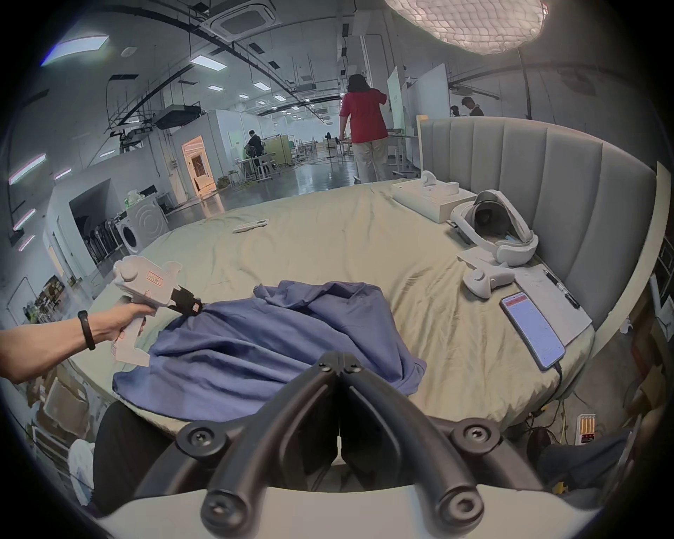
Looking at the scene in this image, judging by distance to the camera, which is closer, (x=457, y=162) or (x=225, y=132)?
(x=457, y=162)

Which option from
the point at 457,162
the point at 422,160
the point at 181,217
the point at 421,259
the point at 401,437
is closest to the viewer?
the point at 401,437

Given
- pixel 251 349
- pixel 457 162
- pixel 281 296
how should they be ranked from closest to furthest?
pixel 251 349 < pixel 281 296 < pixel 457 162

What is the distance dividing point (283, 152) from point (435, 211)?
22.121 ft

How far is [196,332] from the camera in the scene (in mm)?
339

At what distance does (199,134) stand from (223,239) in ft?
25.20

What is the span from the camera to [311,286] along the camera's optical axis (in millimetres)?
351

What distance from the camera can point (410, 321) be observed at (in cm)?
30.9

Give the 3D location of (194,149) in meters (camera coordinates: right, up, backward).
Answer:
(-5.195, 4.385, -5.180)

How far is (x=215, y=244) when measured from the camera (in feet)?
2.29

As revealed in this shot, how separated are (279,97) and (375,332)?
8.07m

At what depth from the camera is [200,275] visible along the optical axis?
1.720ft

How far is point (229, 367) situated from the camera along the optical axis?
26.6cm

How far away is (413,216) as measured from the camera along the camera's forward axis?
62.4 cm

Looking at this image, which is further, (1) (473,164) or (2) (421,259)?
(1) (473,164)

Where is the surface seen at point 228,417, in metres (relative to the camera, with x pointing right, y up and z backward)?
(-0.153, -0.207, -0.203)

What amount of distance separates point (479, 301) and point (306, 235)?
0.51 metres

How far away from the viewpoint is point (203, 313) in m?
0.38

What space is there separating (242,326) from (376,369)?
9.44 inches

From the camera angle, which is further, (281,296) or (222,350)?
(281,296)

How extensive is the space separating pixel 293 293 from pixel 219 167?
25.059 feet

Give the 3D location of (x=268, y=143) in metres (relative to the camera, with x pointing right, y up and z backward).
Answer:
(-2.298, 4.210, -5.555)

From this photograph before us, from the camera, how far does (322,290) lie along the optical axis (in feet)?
1.12
